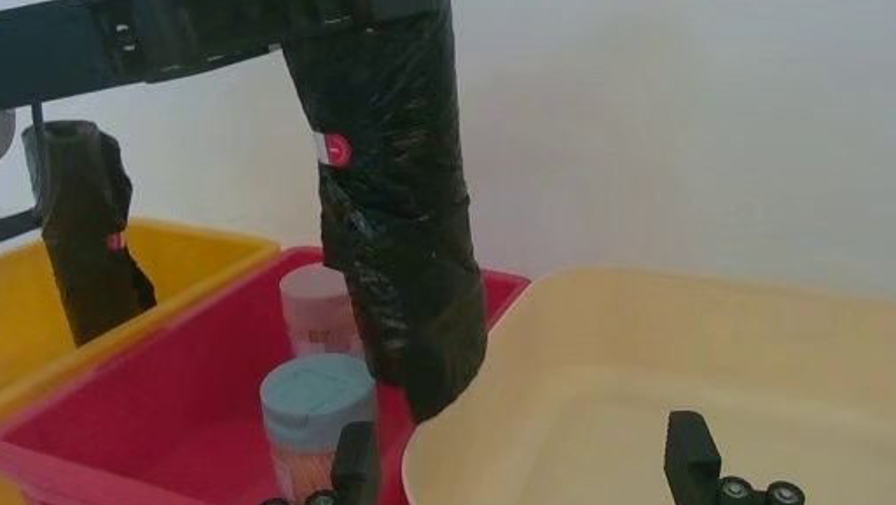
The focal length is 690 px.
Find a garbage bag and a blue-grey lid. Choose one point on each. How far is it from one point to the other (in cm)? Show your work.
Garbage bag: at (79, 182), depth ≈ 40.5 cm
Blue-grey lid: at (311, 394), depth ≈ 29.3 cm
Difference across the image ≈ 20.1 cm
Depth difference = 40.5 - 29.3 = 11.2 cm
Straight-line distance = √(difference across the image² + depth difference²) = √(20.1² + 11.2²) = 23.0 cm
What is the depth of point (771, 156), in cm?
44.5
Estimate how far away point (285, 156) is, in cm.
57.0
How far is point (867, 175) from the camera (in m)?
0.43
